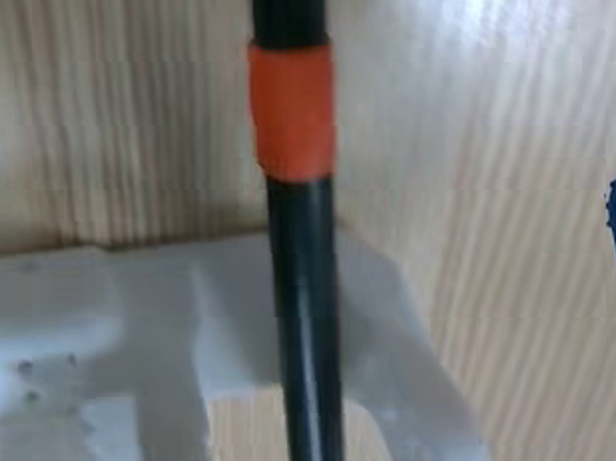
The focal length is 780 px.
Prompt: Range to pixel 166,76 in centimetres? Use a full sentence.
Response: Pixel 166,76 appears at a camera distance of 13.8cm.

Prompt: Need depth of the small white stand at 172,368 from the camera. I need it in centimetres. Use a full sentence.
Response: The small white stand at 172,368 sits 14.1cm from the camera.

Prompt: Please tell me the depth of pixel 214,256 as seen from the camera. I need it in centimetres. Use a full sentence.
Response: Relative to the camera, pixel 214,256 sits at a depth of 15.8cm.

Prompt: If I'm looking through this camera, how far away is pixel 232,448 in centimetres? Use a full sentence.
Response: In this image, the depth of pixel 232,448 is roughly 20.5cm.

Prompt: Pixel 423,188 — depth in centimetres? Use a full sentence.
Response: Pixel 423,188 sits 17.0cm from the camera.

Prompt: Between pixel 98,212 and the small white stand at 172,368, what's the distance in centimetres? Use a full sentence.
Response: The segment joining pixel 98,212 and the small white stand at 172,368 has a length of 3.4cm.

